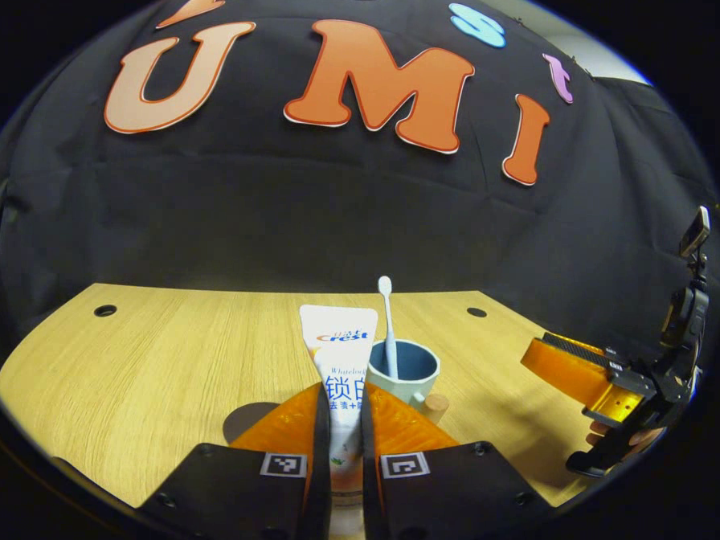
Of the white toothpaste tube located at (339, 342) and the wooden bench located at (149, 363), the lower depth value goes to the white toothpaste tube.
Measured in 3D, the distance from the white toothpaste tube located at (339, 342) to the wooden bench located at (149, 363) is 14.0 inches.
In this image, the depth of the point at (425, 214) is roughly 22.9 inches.
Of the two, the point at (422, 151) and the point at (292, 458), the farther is the point at (422, 151).
